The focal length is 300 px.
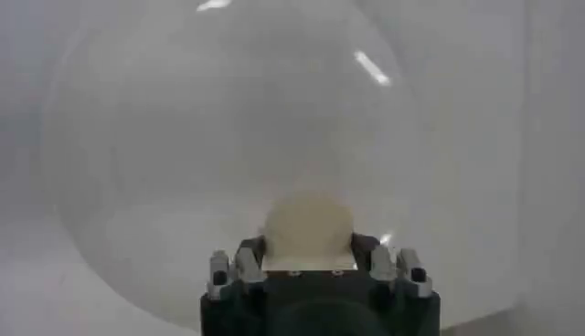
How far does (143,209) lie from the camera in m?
0.262

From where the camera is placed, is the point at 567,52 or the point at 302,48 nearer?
the point at 302,48

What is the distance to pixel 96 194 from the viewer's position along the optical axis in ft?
0.811

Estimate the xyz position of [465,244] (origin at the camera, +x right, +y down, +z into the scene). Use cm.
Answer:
(22.0, 9.1, 39.0)

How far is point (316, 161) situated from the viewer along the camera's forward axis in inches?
12.12

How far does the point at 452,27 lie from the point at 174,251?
389mm

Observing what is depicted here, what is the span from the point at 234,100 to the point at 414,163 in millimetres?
212

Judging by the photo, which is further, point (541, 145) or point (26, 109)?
point (541, 145)

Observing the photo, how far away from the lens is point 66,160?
0.779 ft

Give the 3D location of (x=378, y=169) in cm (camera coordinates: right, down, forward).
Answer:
(8.9, -0.5, 32.7)

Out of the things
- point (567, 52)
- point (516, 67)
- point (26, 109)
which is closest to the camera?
point (26, 109)

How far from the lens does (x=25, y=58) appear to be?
0.232 metres

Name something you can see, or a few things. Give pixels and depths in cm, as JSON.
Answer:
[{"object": "plate", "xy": [164, 165], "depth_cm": 26.4}]

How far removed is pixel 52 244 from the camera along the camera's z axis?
9.67 inches

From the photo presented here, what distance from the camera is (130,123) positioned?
0.251 meters

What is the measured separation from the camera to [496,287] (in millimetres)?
416

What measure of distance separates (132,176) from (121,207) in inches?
1.10

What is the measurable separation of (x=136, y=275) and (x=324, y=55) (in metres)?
0.265
